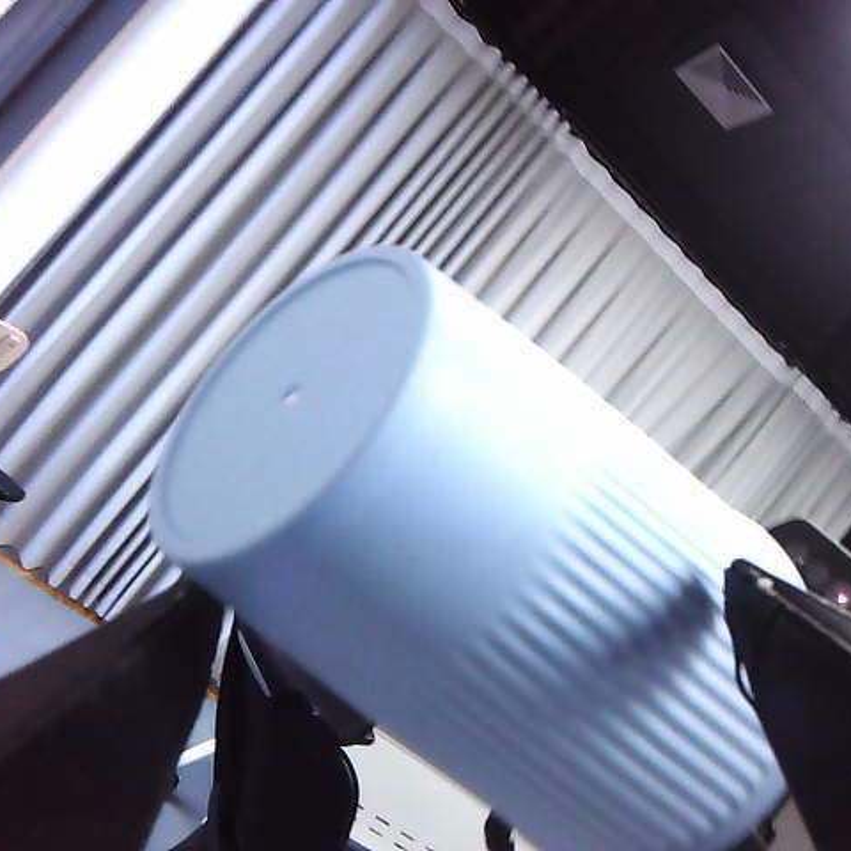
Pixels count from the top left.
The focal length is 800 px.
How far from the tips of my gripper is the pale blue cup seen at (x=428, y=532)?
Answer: 19 millimetres.
